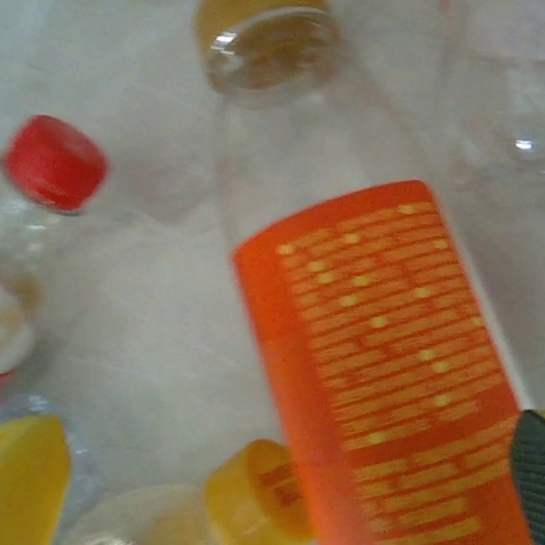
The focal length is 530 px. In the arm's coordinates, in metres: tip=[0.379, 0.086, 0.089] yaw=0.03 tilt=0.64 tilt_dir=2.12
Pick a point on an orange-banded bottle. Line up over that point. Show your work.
Orange-banded bottle: pixel (399, 393)
Spot straight below the gripper: (317, 418)
Offset right in the image ≈ 0.017 m
Offset up in the image ≈ 0.006 m
Image right, in the arm's axes = (cos(yaw), sin(yaw)) = (cos(0.03), sin(0.03)) = (1.000, 0.030)
Image up, in the arm's axes = (-sin(yaw), cos(yaw)) = (-0.030, 1.000)
Move = offset right · image right + offset up · image up = 0.017 · (1.000, 0.030) + 0.006 · (-0.030, 1.000) = (0.017, 0.007) m
New position = tip + move = (0.379, 0.086) + (0.017, 0.007) = (0.396, 0.093) m
Length of the move = √(0.017² + 0.007²) = 0.018 m
Already lined up (within 0.02 m)? 0.018 < 0.02, so yes
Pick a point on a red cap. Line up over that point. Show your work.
Red cap: pixel (52, 160)
Spot straight below the gripper: (317, 418)
Offset right in the image ≈ -0.091 m
Offset up in the image ≈ 0.068 m
Image right, in the arm's axes = (cos(yaw), sin(yaw)) = (cos(0.03), sin(0.03)) = (1.000, 0.030)
Image up, in the arm's axes = (-sin(yaw), cos(yaw)) = (-0.030, 1.000)
Move = offset right · image right + offset up · image up = -0.091 · (1.000, 0.030) + 0.068 · (-0.030, 1.000) = (-0.093, 0.065) m
New position = tip + move = (0.379, 0.086) + (-0.093, 0.065) = (0.286, 0.151) m
Length of the move = √((-0.093)² + 0.065²) = 0.113 m
Already lined up (within 0.02 m)? 0.113 ≥ 0.02, so no
